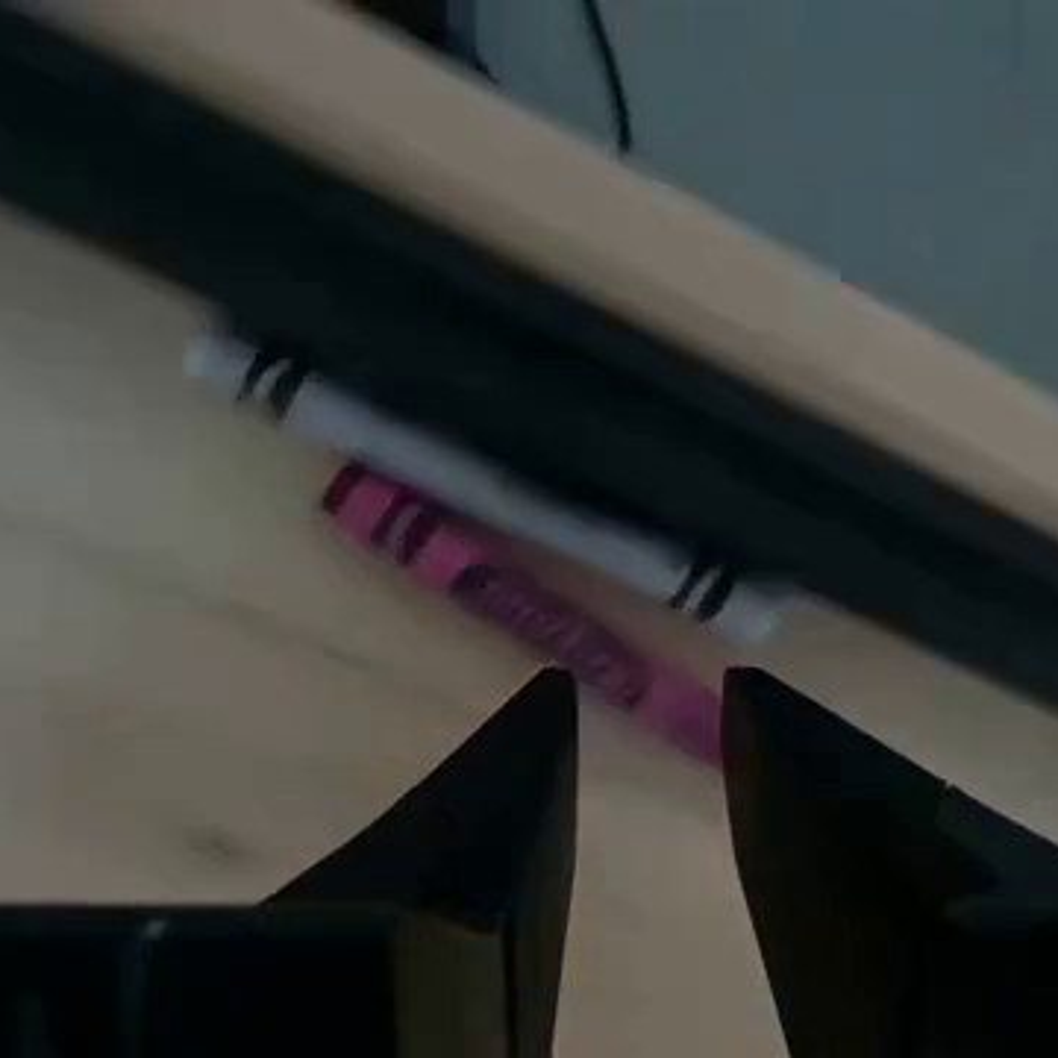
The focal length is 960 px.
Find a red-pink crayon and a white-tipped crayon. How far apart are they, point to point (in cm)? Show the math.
Red-pink crayon: pixel (445, 548), depth: about 12.2 cm
White-tipped crayon: pixel (739, 603), depth: about 12.7 cm
Difference across the image: about 3.9 cm
Depth difference = 12.7 - 12.2 = 0.5 cm
Straight-line distance = sqrt(difference across the image^2 + depth difference^2) = sqrt(3.9^2 + 0.5^2) = 3.9 cm
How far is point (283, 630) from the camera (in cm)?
12.6
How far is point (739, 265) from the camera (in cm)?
13.1
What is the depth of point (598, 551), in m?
0.124
